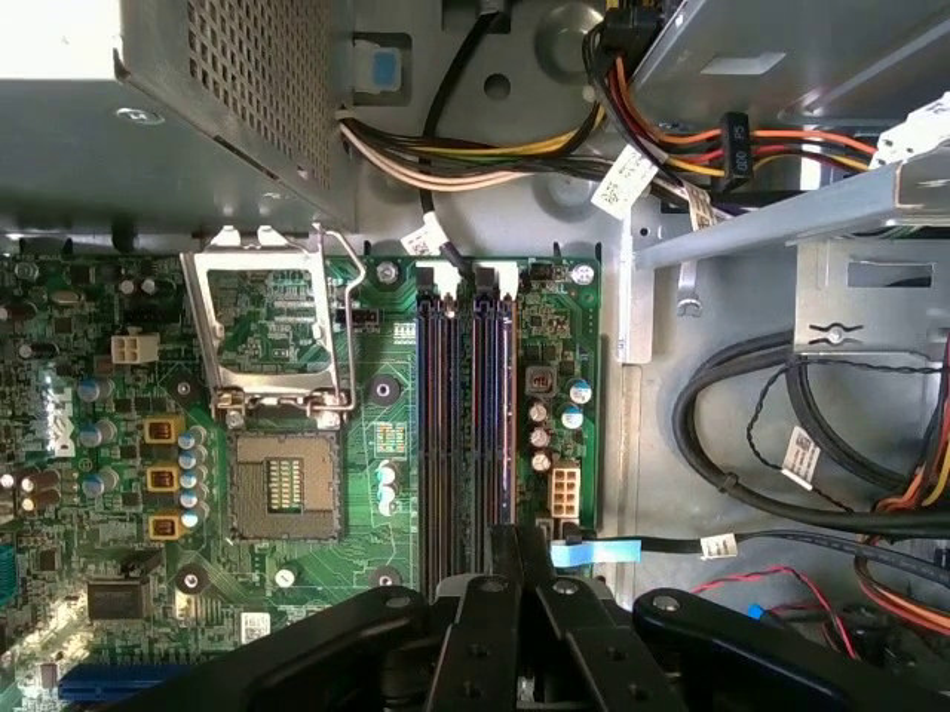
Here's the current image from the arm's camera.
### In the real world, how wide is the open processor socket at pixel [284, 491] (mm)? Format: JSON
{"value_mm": 41}

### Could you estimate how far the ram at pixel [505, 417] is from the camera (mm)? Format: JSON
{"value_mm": 210}

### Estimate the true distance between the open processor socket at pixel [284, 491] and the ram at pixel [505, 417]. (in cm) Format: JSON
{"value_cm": 8.9}

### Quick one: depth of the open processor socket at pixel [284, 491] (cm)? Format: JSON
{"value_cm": 22.2}

